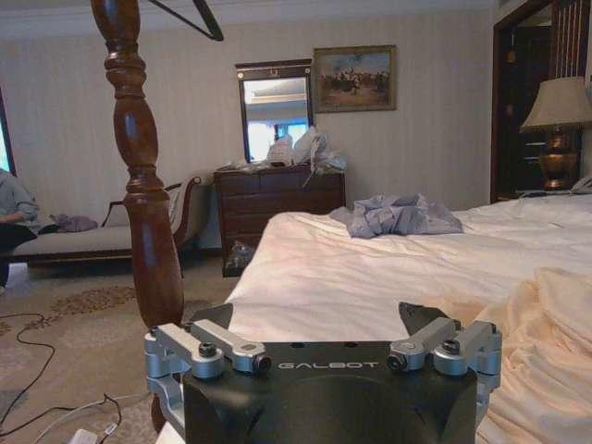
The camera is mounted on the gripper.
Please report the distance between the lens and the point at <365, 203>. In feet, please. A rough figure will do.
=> 5
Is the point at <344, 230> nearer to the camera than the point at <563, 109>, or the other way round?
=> point at <344, 230>
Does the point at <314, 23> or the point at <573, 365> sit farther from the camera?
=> point at <314, 23>
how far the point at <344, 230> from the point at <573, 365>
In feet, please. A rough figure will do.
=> 3
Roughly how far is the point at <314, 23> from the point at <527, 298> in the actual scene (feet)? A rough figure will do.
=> 12
